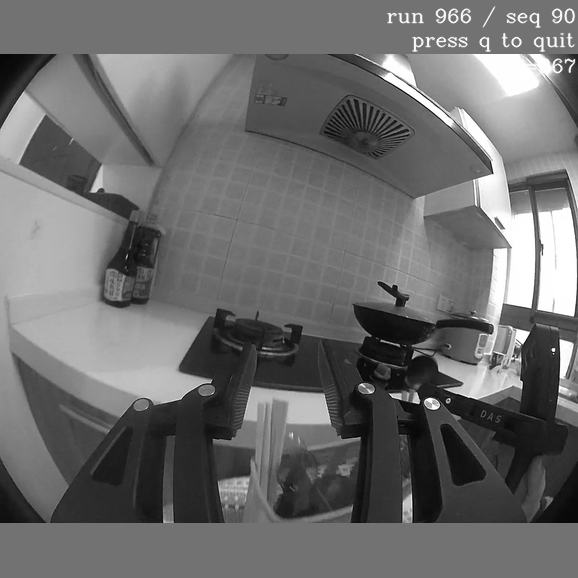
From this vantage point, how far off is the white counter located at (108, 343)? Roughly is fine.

282 mm

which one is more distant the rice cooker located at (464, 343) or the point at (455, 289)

the point at (455, 289)

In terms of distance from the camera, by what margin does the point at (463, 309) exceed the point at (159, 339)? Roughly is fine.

727 mm

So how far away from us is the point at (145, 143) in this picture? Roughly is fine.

478 mm

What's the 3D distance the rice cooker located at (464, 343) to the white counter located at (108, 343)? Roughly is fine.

1309 mm

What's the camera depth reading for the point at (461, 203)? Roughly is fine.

725 mm

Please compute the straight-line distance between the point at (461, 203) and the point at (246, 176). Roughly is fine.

954 mm

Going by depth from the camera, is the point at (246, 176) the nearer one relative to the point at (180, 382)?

no

